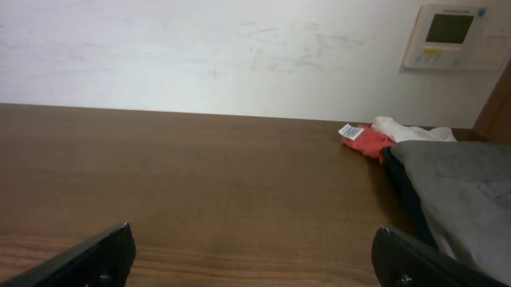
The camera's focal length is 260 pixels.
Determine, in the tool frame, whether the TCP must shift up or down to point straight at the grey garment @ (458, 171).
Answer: Down.
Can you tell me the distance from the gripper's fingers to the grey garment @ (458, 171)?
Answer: 39.9 centimetres.
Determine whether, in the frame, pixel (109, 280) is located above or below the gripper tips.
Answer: Below.
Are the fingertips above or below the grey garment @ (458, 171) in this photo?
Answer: Below.
